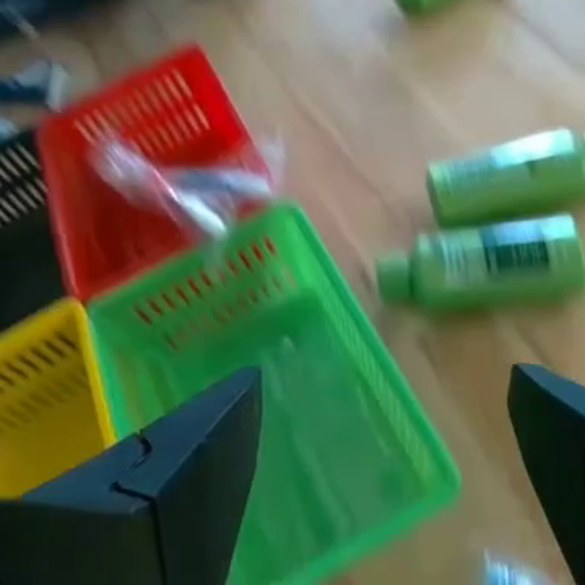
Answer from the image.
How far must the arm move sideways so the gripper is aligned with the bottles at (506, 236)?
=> 7 cm right
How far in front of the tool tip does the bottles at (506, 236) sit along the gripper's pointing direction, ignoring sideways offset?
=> About 15 cm
